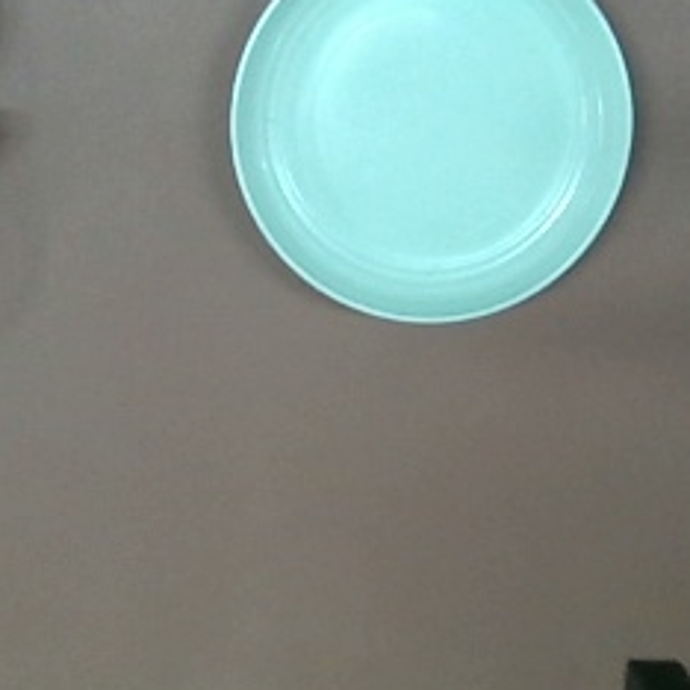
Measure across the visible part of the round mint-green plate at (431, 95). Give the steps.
Physical span ≈ 19.6 cm
Edge pixels: (231, 120), (629, 120)
Apparent span = 629 - 231 = 398 px
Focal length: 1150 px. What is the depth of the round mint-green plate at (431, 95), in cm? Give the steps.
Distance from the camera = focal length * physical span / apparent span = 1150 * 19.6 / 398 = 56.6 cm
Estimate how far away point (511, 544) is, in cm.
65.1
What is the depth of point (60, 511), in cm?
65.6
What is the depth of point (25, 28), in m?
0.582
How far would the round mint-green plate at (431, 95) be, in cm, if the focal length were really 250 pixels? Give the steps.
Distance from the camera = focal length * physical span / apparent span = 250 * 19.6 / 398 = 12.3 cm
